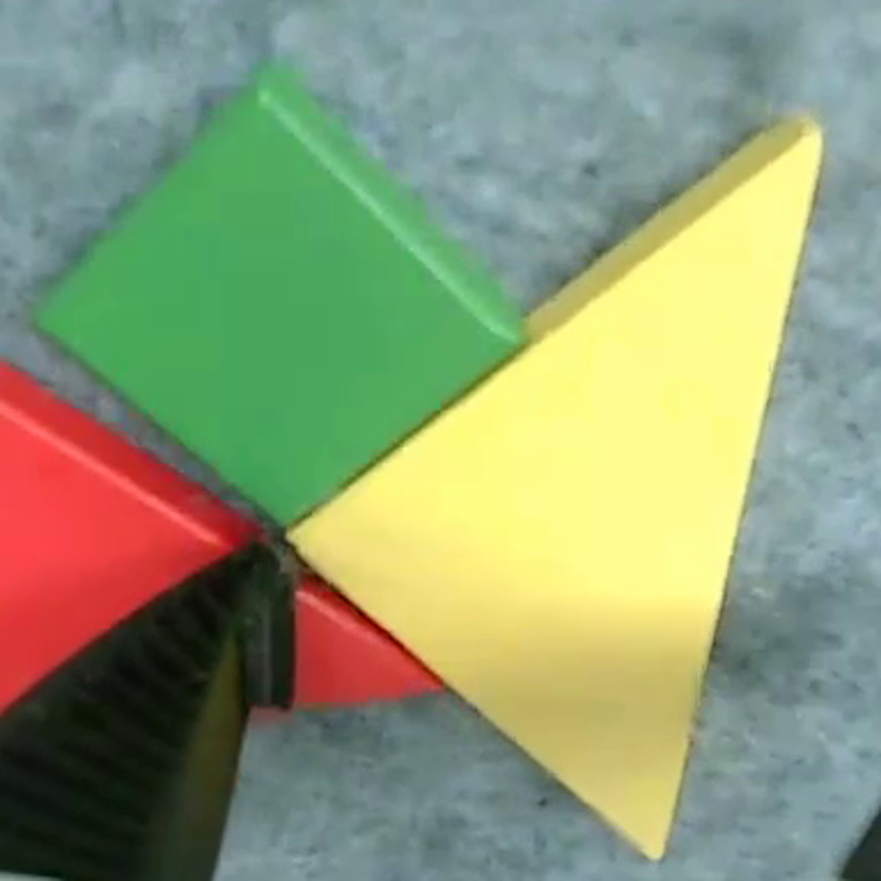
<question>From this vantage point, how far off is the yellow triangle at (606, 512)?
A: 10.9 centimetres
B: 15.5 centimetres</question>
<answer>A</answer>
<question>To pick up the green square at (274, 292), how wide is it across?
A: 3.5 centimetres
B: 1.0 centimetres
C: 1.9 centimetres</question>
<answer>A</answer>
<question>distance the yellow triangle at (606, 512) and the green square at (274, 292)
A: 8.9 centimetres
B: 4.2 centimetres
C: 18.5 centimetres</question>
<answer>B</answer>
<question>Camera-to-green square at (274, 292) range?
A: 4.6 centimetres
B: 9.8 centimetres
C: 20.8 centimetres
D: 2.2 centimetres</question>
<answer>B</answer>
